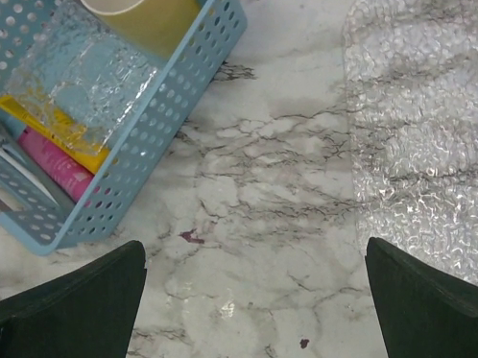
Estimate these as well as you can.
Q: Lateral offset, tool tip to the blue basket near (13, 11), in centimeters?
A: left 24.8 cm
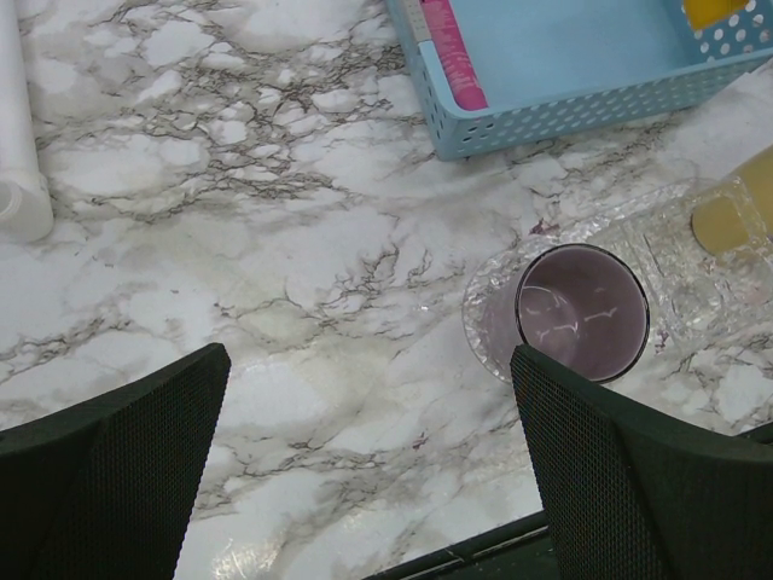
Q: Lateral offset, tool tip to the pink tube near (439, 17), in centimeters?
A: right 5.0 cm
